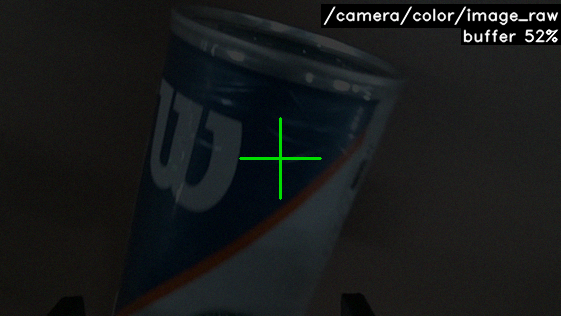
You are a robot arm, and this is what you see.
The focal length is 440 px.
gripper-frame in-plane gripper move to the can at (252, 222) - 1 inch to the right / 2 inches up
